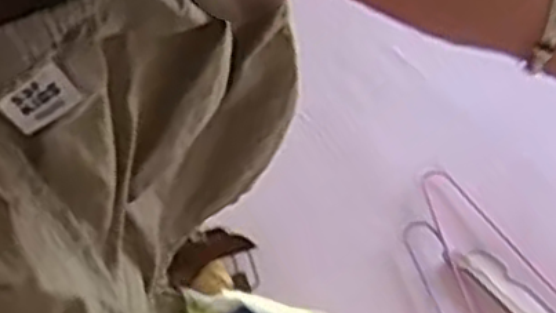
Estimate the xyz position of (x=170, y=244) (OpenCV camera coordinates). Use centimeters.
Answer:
(-9.3, 7.8, 83.1)

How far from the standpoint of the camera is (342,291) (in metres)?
1.03

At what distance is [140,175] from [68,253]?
12.1cm

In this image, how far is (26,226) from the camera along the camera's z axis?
15.91 inches

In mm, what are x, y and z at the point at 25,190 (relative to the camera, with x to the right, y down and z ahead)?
(-103, 15, 401)

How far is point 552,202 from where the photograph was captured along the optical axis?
3.391ft

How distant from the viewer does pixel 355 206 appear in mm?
1074

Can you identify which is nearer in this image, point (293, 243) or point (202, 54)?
point (202, 54)

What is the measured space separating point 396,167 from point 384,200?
4.3 centimetres

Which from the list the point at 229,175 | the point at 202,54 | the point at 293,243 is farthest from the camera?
the point at 293,243

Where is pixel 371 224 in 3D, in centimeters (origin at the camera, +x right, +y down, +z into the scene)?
(10.8, 7.8, 106.9)

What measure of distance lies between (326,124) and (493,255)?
0.25 metres

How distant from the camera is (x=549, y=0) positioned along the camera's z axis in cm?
30.1

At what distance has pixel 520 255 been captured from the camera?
1.03m

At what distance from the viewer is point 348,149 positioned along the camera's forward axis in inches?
43.48

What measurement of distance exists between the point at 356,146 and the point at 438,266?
0.18m

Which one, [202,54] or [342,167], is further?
[342,167]

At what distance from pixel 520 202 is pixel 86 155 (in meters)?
0.72

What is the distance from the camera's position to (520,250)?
1033 millimetres

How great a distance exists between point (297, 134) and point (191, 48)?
2.089 feet

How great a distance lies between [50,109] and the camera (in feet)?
1.18

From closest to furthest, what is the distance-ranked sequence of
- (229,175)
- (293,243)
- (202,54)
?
(202,54)
(229,175)
(293,243)
